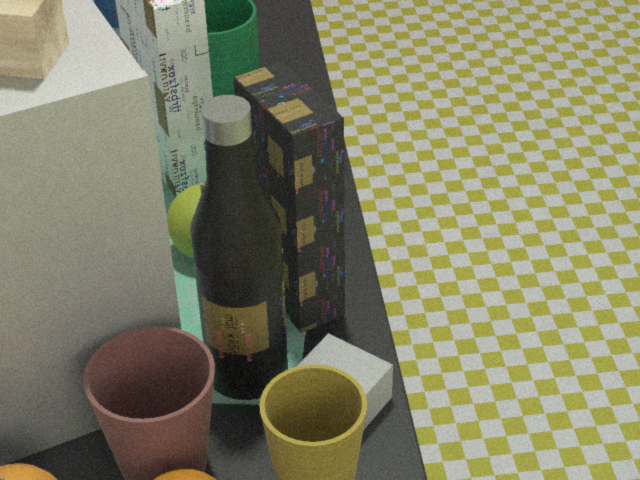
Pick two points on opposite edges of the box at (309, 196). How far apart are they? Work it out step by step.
Real span ≈ 20.1 cm
Edges: (278, 62), (338, 316)
Apparent span = sqrt((338 - 278)^2 + (316 - 62)^2) = 261 px
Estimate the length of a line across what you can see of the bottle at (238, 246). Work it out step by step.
Real span ≈ 5.8 cm
Edges: (192, 250), (281, 244)
Apparent span = sqrt((281 - 192)^2 + (250 - 244)^2) = 89 px
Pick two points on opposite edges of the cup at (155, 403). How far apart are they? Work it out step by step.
Real span ≈ 7.5 cm
Edges: (90, 403), (211, 403)
Apparent span = 211 - 90 = 121 px
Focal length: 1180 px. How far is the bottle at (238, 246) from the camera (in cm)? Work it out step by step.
Depth = focal length * real span / apparent span = 1180 * 5.8 / 89 = 76.9 cm
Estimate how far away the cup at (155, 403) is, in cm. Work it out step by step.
Depth = focal length * real span / apparent span = 1180 * 7.5 / 121 = 73.1 cm
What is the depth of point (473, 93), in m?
2.417
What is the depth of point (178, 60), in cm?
93.5
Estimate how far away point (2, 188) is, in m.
0.672
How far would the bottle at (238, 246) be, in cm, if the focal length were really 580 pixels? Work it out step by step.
Depth = focal length * real span / apparent span = 580 * 5.8 / 89 = 37.8 cm
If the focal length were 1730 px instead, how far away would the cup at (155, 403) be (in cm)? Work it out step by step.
Depth = focal length * real span / apparent span = 1730 * 7.5 / 121 = 107.2 cm
